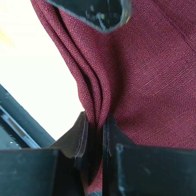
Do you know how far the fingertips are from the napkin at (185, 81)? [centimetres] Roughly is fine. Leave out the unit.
8
